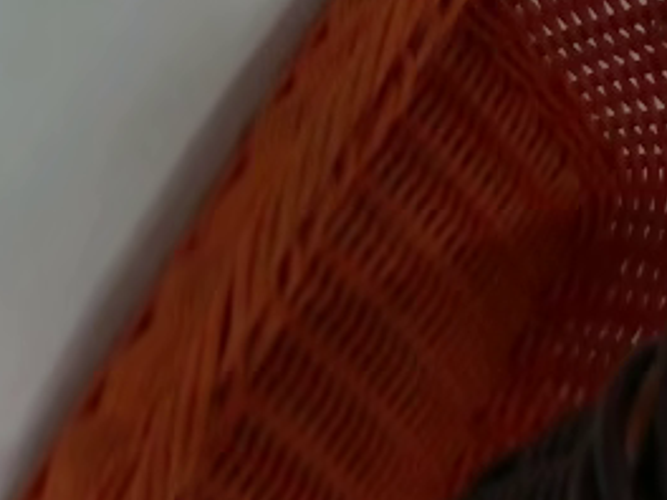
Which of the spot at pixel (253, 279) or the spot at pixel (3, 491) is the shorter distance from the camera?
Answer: The spot at pixel (253, 279).
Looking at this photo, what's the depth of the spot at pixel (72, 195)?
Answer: 364 millimeters.
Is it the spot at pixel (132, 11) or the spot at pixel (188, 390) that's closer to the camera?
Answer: The spot at pixel (188, 390).
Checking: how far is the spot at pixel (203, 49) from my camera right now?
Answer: 389 millimeters.
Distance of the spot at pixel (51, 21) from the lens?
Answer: 356 millimeters.
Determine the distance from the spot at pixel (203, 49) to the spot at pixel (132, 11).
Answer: 24 millimeters.
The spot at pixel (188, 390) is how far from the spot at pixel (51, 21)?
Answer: 111 millimeters.
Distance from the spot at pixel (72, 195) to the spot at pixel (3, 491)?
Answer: 71 millimeters.
